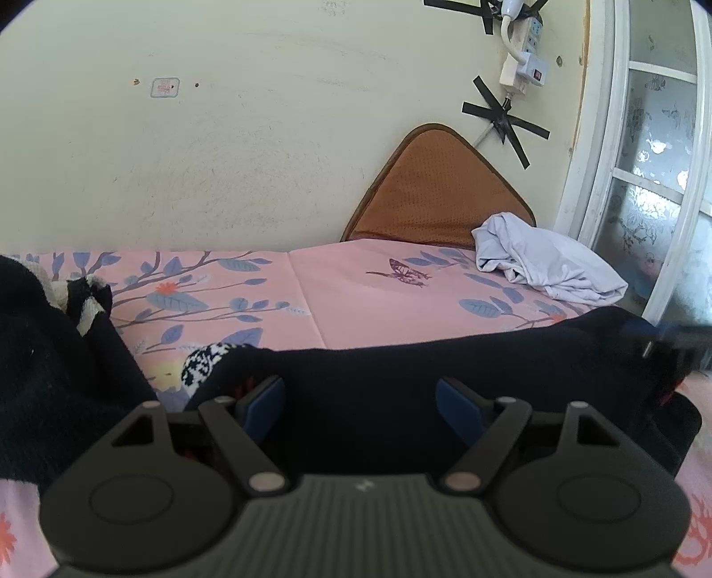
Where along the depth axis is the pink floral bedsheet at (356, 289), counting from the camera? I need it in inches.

12.7 inches

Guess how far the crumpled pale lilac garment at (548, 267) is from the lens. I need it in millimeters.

395 millimeters

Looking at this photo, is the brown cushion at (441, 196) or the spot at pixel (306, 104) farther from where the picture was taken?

The brown cushion at (441, 196)

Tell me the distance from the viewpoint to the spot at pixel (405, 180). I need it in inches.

16.7 inches

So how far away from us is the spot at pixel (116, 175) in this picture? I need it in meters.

0.277 meters

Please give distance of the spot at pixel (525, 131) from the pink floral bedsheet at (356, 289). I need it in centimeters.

43.5 centimeters

